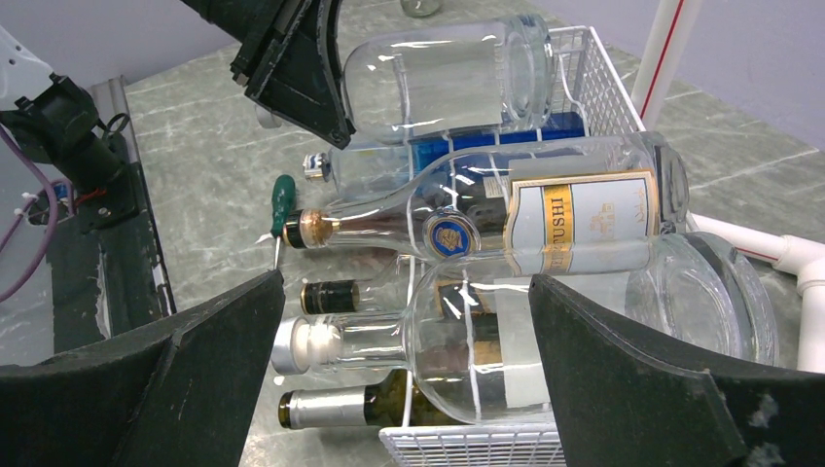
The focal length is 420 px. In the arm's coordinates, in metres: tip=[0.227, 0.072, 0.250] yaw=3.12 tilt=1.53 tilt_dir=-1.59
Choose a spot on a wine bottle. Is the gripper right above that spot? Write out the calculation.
Wine bottle: pixel (677, 279)
Spot straight below the gripper: (427, 365)
Error right in the image: about 0.125 m
Error up in the image: about 0.031 m
Image right, in the arm's axes = (cos(yaw), sin(yaw)) = (cos(3.12), sin(3.12)) = (-1.000, 0.022)
Image up, in the arm's axes = (-sin(yaw), cos(yaw)) = (-0.022, -1.000)
Move = error right * image right + error up * image up = 0.125 * (-1.000, 0.022) + 0.031 * (-0.022, -1.000) = (-0.126, -0.028) m
New position = tip + move = (0.227, 0.072) + (-0.126, -0.028) = (0.101, 0.044) m
Distance to move = sqrt((-0.126)^2 + (-0.028)^2) = 0.129 m
Lined up (within 0.02 m)? 0.129 >= 0.02, so no
